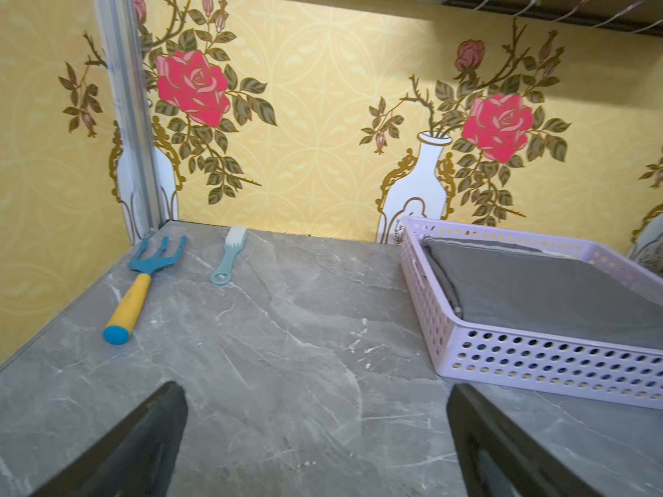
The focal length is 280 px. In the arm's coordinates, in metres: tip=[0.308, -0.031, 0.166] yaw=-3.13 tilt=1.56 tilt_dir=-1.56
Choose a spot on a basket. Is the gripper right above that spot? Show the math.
Basket: at (560, 365)
Spot straight below the gripper: below the picture
Gap right in the picture ≈ 0.262 m
Gap up in the picture ≈ 0.136 m
Picture right, in the arm's axes = (cos(yaw), sin(yaw)) = (cos(-3.13), sin(-3.13)) = (-1.000, -0.012)
Picture up, in the arm's axes = (-sin(yaw), cos(yaw)) = (0.012, -1.000)
Move = gap right · picture right + gap up · picture up = 0.262 · (-1.000, -0.012) + 0.136 · (0.012, -1.000) = (-0.260, -0.139) m
New position = tip + move = (0.308, -0.031) + (-0.260, -0.139) = (0.048, -0.170) m
Distance to move = √((-0.260)² + (-0.139)²) = 0.295 m
Lined up (within 0.02 m)? 0.295 ≥ 0.02, so no
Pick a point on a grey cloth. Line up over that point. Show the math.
Grey cloth: at (524, 290)
Spot straight below the gripper: below the picture
Gap right in the picture ≈ 0.281 m
Gap up in the picture ≈ 0.229 m
Picture right, in the arm's axes = (cos(yaw), sin(yaw)) = (cos(-3.13), sin(-3.13)) = (-1.000, -0.012)
Picture up, in the arm's axes = (-sin(yaw), cos(yaw)) = (0.012, -1.000)
Move = gap right · picture right + gap up · picture up = 0.281 · (-1.000, -0.012) + 0.229 · (0.012, -1.000) = (-0.278, -0.232) m
New position = tip + move = (0.308, -0.031) + (-0.278, -0.232) = (0.030, -0.263) m
Distance to move = √((-0.278)² + (-0.232)²) = 0.362 m
Lined up before moving (within 0.02 m)? 0.362 ≥ 0.02, so no
